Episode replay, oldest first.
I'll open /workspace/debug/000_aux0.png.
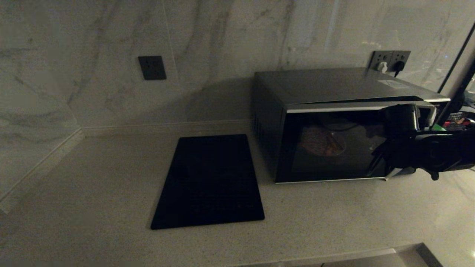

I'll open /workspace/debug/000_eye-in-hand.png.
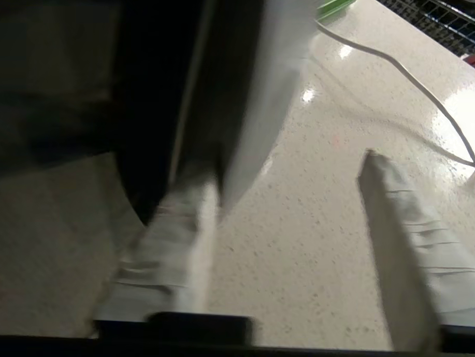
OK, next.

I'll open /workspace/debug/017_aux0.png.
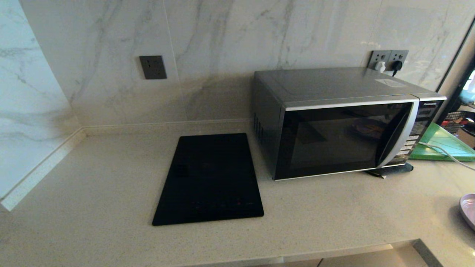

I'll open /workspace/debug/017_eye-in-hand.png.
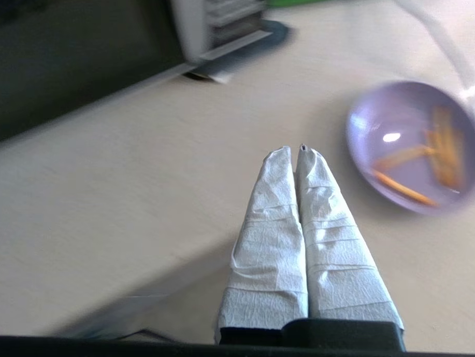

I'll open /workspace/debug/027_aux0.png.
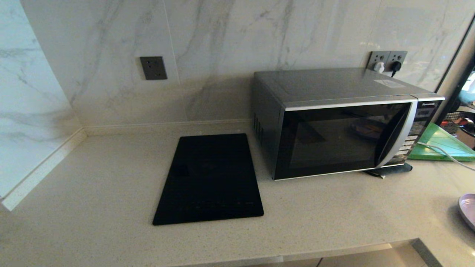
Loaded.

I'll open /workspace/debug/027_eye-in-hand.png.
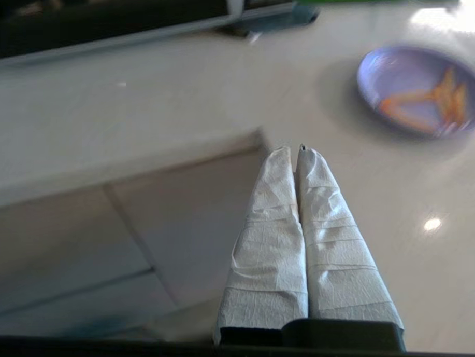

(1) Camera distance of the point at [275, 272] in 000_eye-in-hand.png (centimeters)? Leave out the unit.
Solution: 27.2
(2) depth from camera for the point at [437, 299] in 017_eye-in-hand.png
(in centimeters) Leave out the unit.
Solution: 39.8
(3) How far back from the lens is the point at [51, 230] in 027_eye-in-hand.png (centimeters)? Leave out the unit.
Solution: 47.4
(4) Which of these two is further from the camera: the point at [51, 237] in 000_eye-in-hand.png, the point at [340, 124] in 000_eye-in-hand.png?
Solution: point at [340, 124] in 000_eye-in-hand.png
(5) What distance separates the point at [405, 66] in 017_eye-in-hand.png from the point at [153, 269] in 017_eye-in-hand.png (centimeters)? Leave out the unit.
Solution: 47.4
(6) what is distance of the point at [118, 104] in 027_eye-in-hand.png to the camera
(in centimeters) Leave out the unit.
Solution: 48.6
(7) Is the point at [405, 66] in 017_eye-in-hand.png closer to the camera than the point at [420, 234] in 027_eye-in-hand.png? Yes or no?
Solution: No.
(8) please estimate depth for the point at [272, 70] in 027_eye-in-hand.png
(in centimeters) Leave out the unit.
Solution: 51.2
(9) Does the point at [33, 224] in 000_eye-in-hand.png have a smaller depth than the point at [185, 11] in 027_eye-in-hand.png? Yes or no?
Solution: Yes.
